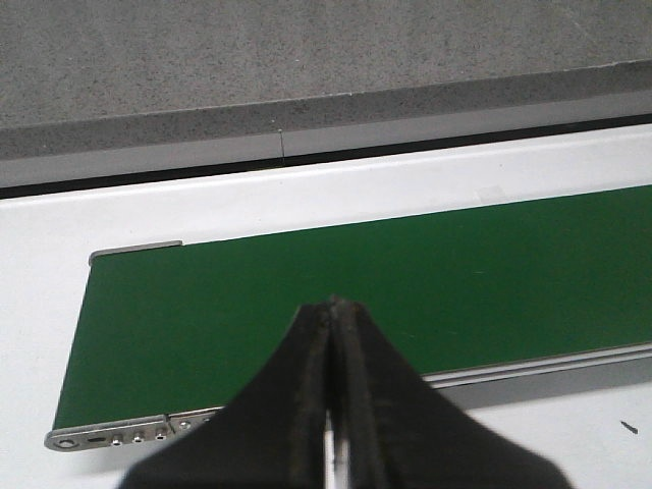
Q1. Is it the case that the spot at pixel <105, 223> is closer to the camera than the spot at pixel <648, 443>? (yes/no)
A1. no

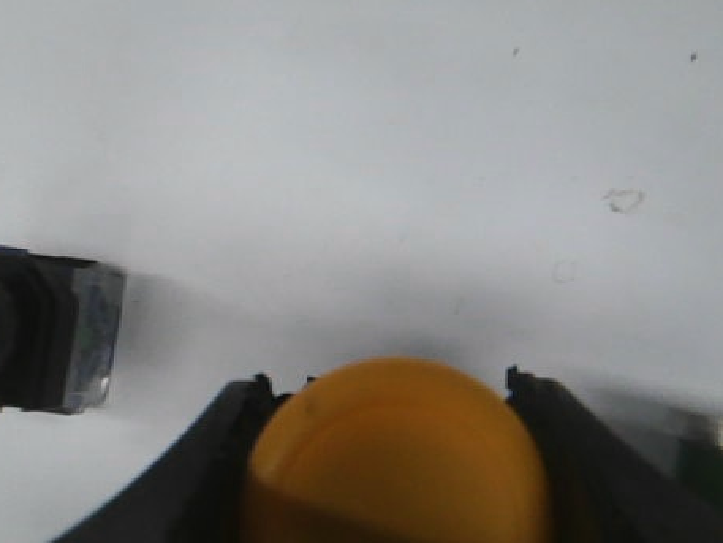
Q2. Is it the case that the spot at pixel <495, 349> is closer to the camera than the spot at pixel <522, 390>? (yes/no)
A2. no

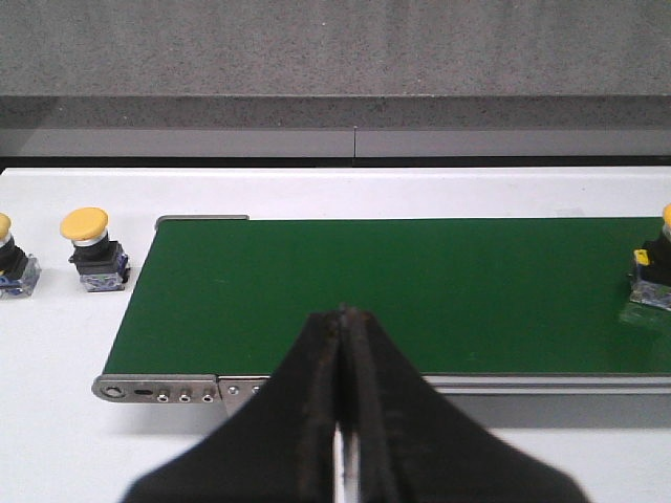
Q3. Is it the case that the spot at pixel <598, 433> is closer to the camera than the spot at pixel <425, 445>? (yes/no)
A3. no

